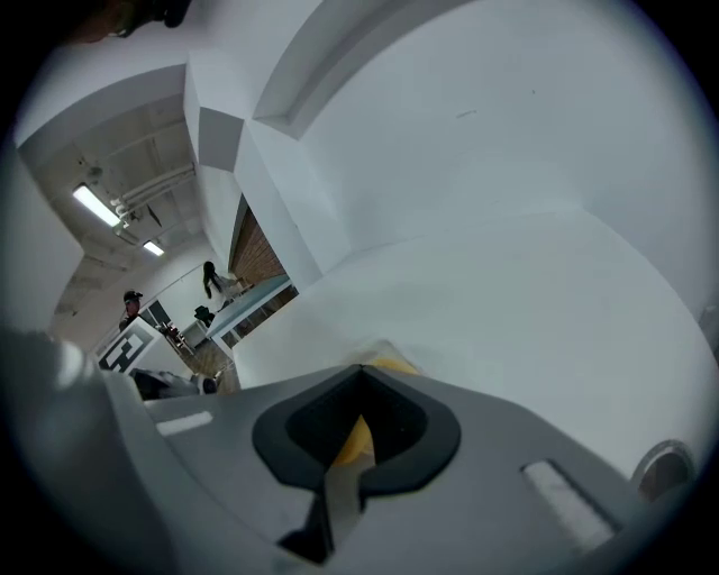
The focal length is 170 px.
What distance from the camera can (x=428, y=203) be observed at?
0.450 meters

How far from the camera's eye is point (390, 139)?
39.8 cm

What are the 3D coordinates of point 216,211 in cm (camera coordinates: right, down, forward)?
(-182.4, -89.6, 165.0)

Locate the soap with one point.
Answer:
(354, 440)

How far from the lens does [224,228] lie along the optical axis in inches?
69.19

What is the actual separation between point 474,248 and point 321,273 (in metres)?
0.517

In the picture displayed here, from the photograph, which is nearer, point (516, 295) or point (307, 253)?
point (516, 295)

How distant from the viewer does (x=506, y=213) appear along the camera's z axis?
0.334m

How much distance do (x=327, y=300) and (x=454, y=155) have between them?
48.6 centimetres

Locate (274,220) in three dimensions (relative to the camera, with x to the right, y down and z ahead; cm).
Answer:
(-38.1, -27.3, 67.0)

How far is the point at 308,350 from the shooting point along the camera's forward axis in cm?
26.8

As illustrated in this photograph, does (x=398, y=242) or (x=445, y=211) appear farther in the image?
(x=398, y=242)

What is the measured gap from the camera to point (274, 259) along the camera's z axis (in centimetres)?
153.1

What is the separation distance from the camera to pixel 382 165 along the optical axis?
46.1 cm

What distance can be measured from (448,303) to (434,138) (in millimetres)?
418

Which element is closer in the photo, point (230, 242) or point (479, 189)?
point (479, 189)

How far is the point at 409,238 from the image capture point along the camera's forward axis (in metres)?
0.553

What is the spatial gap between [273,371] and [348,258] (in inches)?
20.41
